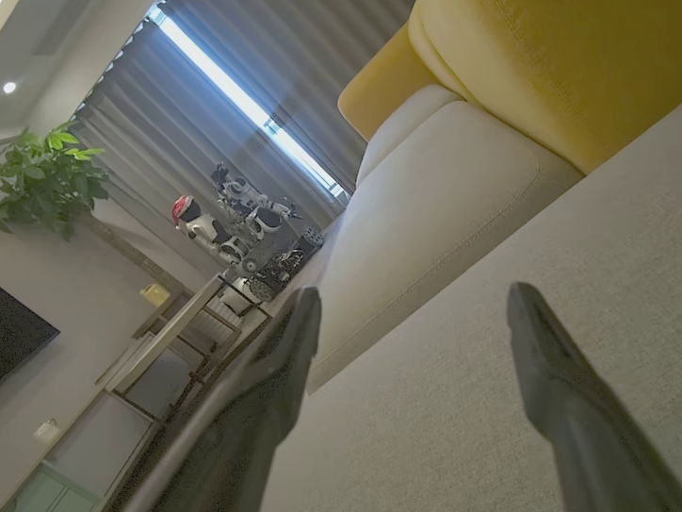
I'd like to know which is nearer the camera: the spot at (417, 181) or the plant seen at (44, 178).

the spot at (417, 181)

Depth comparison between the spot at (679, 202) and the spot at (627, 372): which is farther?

the spot at (679, 202)

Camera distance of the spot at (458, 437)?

1.0 ft

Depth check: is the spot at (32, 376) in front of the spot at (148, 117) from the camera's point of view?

yes

